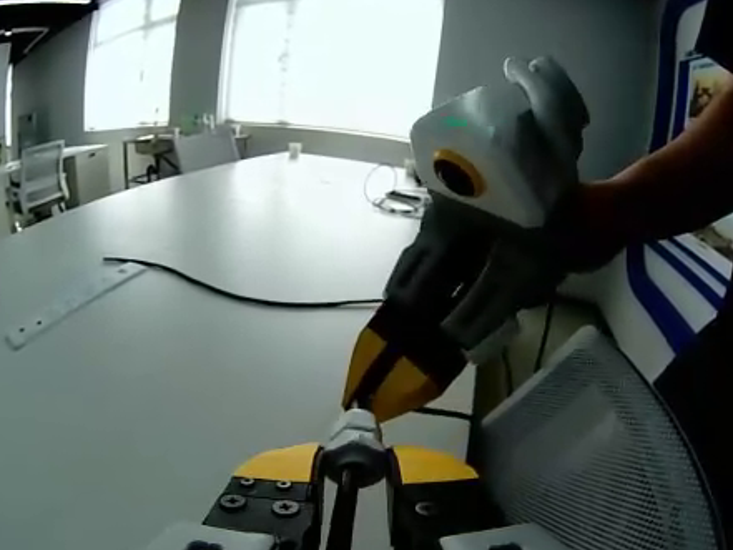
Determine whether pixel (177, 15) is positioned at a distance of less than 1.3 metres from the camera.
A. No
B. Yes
A. No

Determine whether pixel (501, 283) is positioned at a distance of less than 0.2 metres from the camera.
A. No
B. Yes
B. Yes

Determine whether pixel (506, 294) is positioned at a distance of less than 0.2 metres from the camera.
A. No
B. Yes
B. Yes

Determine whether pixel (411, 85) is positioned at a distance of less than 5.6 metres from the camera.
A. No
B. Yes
B. Yes

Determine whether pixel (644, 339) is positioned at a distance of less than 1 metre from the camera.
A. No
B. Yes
A. No

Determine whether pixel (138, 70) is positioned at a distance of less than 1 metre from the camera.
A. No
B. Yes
A. No

